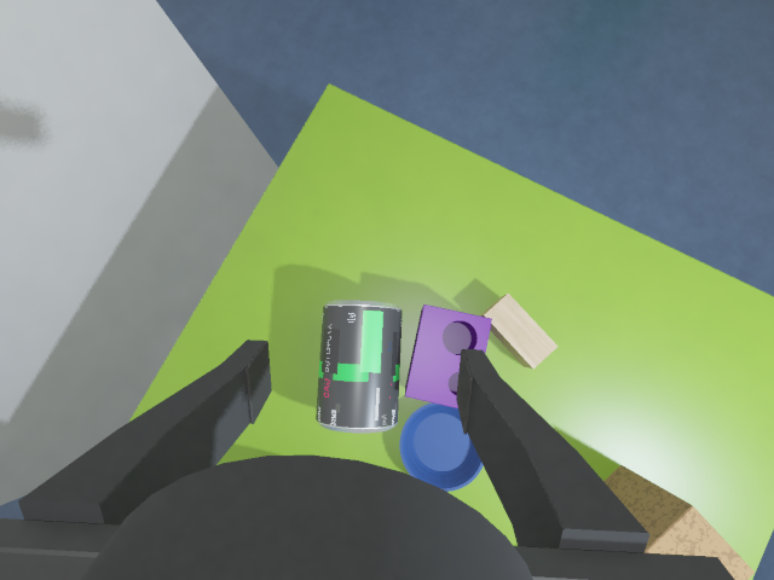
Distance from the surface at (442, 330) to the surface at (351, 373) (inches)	3.4 inches
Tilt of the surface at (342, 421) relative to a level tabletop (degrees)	13°
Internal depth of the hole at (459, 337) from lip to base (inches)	1.3 inches
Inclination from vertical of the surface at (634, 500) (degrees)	0°
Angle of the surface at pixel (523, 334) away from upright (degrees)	90°
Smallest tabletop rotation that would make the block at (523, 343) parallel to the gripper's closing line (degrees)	46°
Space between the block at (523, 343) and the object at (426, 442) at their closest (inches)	2.7 inches
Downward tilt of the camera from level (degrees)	82°
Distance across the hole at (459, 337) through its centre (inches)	1.2 inches
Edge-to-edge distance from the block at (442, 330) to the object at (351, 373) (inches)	0.2 inches
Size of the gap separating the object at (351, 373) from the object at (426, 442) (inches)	0.5 inches
